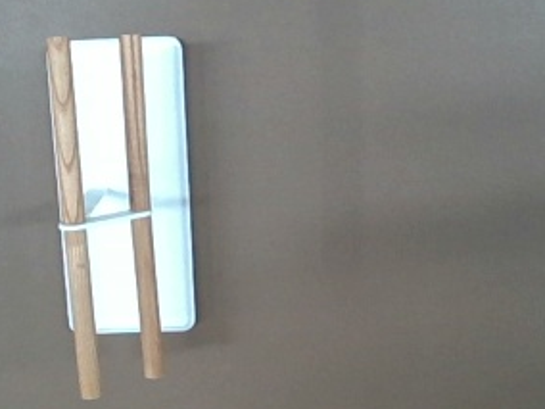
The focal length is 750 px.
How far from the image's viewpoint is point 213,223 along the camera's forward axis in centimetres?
61.0

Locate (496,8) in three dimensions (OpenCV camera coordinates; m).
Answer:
(0.174, -0.153, 0.589)

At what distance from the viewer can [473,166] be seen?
0.612m

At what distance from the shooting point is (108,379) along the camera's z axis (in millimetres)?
632

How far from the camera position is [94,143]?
0.571 metres

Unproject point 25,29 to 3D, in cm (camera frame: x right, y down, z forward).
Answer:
(-19.4, -13.8, 57.3)

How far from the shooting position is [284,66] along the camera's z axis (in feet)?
1.932

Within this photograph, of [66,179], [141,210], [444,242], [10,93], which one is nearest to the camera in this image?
[66,179]

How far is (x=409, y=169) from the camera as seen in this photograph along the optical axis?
61.0cm

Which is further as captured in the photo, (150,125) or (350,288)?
(350,288)

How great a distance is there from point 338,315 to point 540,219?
183 millimetres

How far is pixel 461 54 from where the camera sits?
0.595 meters

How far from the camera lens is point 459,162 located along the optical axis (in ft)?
2.005

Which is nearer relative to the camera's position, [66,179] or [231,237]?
[66,179]

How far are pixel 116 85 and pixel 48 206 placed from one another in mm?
118

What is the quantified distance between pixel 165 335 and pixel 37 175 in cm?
17.0

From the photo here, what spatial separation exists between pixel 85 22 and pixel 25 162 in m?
0.122

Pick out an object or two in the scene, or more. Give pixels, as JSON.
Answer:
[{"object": "white tray", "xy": [156, 181]}]
